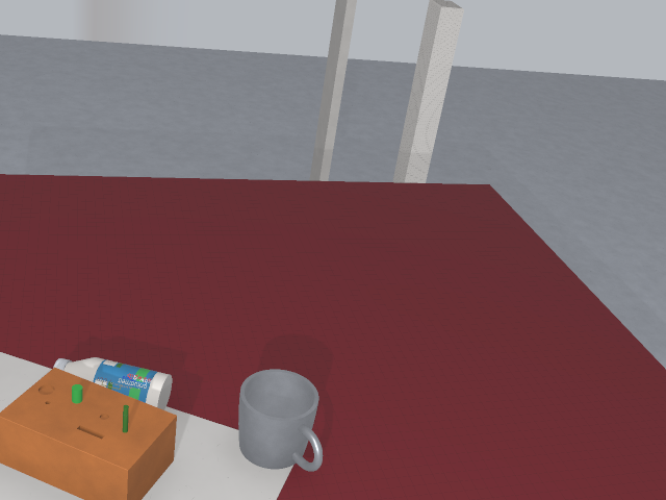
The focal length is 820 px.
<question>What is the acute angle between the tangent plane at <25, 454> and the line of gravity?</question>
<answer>0 degrees</answer>
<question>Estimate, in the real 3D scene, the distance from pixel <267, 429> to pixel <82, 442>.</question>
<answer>202 mm</answer>
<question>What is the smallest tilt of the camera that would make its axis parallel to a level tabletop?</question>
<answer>29 degrees</answer>
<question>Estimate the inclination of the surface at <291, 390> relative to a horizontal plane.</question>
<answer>87 degrees</answer>
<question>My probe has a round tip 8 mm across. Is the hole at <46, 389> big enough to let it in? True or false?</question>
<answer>True</answer>
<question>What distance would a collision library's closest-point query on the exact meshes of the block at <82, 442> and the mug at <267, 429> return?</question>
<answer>75 mm</answer>
